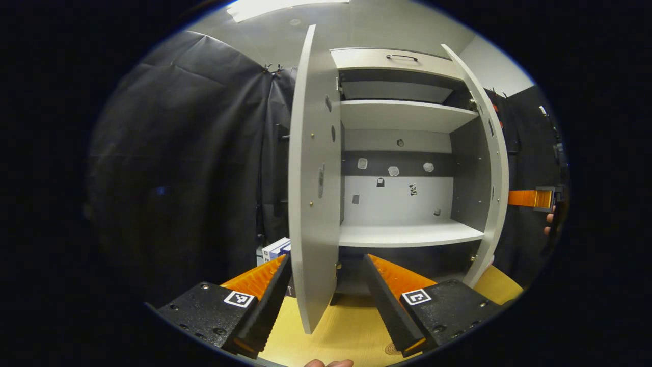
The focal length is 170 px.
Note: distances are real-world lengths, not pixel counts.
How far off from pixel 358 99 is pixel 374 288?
2.500 ft

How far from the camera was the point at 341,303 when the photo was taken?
1.516 feet

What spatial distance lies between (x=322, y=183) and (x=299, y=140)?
0.317 ft

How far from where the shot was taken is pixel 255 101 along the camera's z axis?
675mm

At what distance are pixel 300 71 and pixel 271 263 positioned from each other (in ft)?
0.827

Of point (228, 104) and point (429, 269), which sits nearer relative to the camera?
point (429, 269)

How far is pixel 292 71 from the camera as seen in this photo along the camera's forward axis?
0.747 meters

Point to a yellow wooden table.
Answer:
[346,326]

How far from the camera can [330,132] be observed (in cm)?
29.4

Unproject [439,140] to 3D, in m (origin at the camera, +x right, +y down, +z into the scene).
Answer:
(0.507, -0.228, 0.572)

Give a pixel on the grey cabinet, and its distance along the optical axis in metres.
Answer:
[407,232], 0.465 metres

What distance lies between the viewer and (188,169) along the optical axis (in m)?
0.431

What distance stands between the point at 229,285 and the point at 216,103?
0.712 metres

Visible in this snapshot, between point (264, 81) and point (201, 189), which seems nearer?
point (201, 189)

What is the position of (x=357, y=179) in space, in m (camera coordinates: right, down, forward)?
(0.131, -0.033, 0.664)

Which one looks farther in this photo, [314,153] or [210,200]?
[210,200]

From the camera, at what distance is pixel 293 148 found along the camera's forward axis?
0.161 meters

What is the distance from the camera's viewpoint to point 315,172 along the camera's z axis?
206mm

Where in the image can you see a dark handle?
(402,57)

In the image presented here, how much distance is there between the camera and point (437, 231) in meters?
0.426
